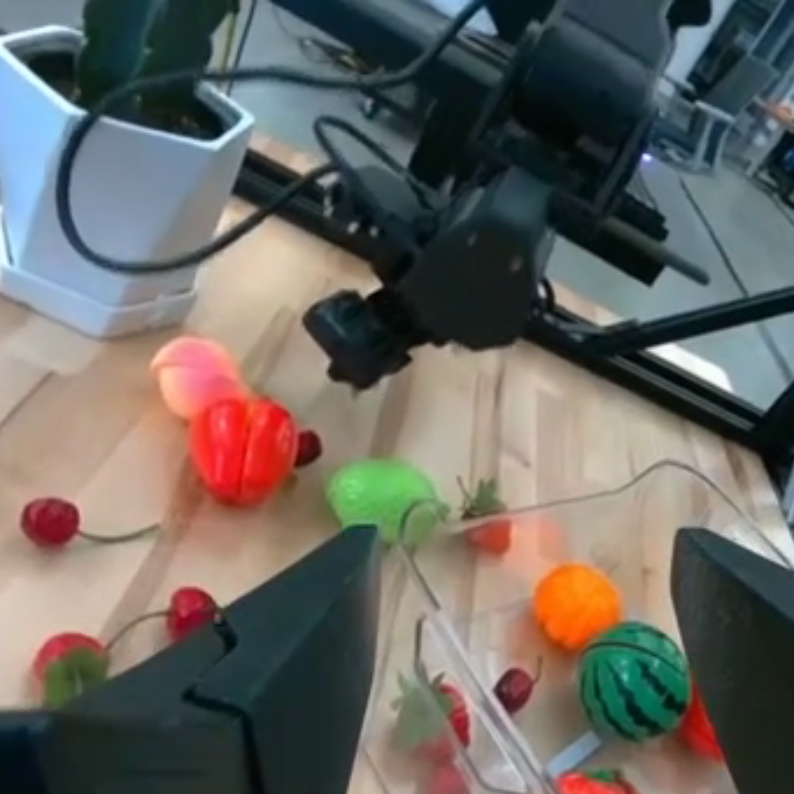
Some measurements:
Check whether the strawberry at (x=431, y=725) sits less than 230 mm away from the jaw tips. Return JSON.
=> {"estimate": false}
